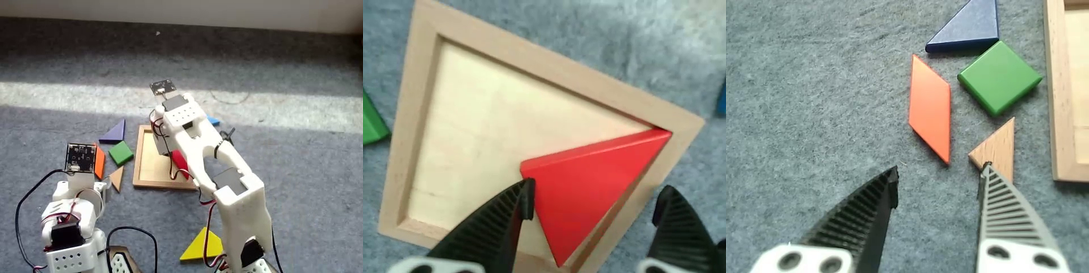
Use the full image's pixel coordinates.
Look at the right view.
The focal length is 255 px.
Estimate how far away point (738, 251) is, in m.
0.173
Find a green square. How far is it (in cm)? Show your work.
Position in the image: (999, 77)
Opposite edges: (975, 98), (1021, 59)
Apparent size = sqrt((1021 - 975)^2 + (98 - 59)^2) = 60 px
Actual size: about 3.5 cm
Depth = focal length * actual size / apparent size = 255 * 3.5 / 60 = 14.9 cm
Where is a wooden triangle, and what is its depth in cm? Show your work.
Position in the image: (998, 150)
Opposite edges: (974, 148), (1013, 149)
Apparent size = sqrt((1013 - 974)^2 + (149 - 148)^2) = 39 px
Actual size: about 2.2 cm
Depth = focal length * actual size / apparent size = 255 * 2.2 / 39 = 14.4 cm
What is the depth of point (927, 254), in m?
0.150
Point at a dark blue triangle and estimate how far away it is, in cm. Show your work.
Position in the image: (970, 25)
Opposite edges: (959, 10), (963, 50)
Apparent size = sqrt((963 - 959)^2 + (50 - 10)^2) = 40 px
Actual size: about 2.6 cm
Depth = focal length * actual size / apparent size = 255 * 2.6 / 40 = 16.6 cm
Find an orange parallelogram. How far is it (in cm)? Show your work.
Position in the image: (930, 108)
Opposite edges: (909, 109), (950, 109)
Apparent size = 950 - 909 = 41 px
Actual size: about 2.6 cm
Depth = focal length * actual size / apparent size = 255 * 2.6 / 41 = 16.2 cm
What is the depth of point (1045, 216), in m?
0.142
